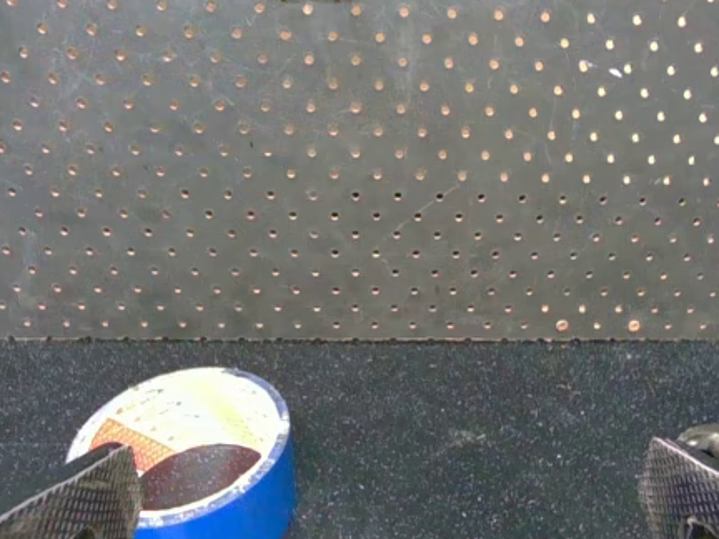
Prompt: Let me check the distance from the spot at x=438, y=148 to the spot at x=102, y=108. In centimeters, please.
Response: ~19.4 centimeters

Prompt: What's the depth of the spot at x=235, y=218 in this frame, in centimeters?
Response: ~34.4 centimeters

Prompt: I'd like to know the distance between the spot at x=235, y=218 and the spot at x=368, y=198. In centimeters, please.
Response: ~8.4 centimeters

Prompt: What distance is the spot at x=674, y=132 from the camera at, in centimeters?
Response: ~31.5 centimeters

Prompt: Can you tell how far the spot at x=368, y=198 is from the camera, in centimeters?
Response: ~33.7 centimeters

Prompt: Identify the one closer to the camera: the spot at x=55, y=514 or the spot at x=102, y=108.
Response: the spot at x=55, y=514

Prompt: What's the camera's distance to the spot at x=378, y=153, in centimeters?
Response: ~32.6 centimeters

